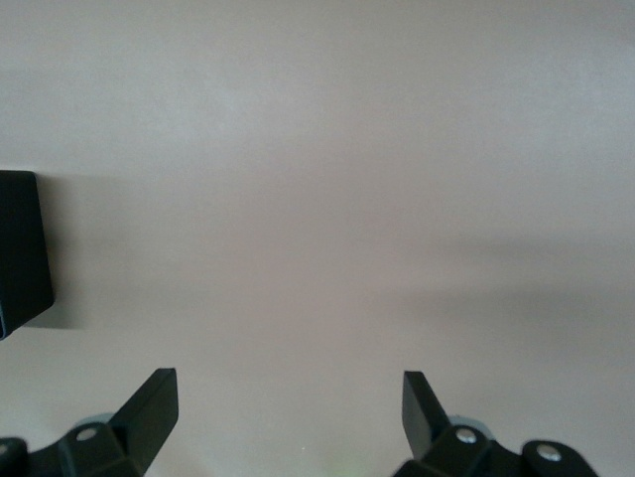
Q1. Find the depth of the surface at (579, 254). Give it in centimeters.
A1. 54.0cm

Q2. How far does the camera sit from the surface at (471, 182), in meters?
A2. 0.533m

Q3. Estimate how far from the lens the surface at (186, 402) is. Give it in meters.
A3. 0.654m

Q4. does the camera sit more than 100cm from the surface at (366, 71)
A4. nope

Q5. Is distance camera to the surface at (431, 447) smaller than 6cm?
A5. nope

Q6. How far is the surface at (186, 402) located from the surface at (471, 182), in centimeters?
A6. 58.2cm

